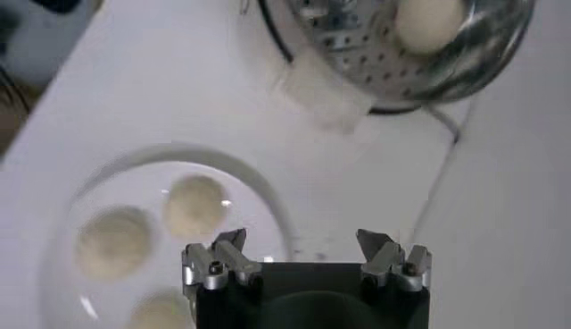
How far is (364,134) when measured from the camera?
47.7 centimetres

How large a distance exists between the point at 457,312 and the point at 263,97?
1.685ft

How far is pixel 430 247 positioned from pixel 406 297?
1.398 feet

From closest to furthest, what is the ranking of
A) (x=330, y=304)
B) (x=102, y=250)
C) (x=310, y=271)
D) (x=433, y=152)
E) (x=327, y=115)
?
1. (x=330, y=304)
2. (x=310, y=271)
3. (x=102, y=250)
4. (x=327, y=115)
5. (x=433, y=152)

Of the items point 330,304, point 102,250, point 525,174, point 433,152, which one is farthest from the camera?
point 525,174

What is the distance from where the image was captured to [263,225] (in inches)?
16.89

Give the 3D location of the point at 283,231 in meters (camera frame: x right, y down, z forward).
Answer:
(-0.008, 0.099, 0.437)

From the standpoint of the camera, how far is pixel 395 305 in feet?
0.446

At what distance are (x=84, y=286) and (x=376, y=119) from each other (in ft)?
1.584

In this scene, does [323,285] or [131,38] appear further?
[131,38]

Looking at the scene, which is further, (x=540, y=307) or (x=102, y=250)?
(x=540, y=307)

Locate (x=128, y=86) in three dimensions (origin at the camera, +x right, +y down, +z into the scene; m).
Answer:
(-0.212, -0.105, 0.385)

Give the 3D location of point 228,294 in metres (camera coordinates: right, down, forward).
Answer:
(-0.029, 0.062, 0.139)

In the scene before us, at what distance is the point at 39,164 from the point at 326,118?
38.8 centimetres

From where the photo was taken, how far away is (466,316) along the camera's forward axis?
0.532 meters

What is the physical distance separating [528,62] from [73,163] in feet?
2.586

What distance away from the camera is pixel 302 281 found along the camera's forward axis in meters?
0.151

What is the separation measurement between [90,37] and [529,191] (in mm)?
781

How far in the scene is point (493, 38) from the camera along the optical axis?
331mm

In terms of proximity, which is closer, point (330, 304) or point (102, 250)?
point (330, 304)

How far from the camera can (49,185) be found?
362mm

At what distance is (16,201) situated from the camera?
35.3 centimetres

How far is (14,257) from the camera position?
0.354 meters
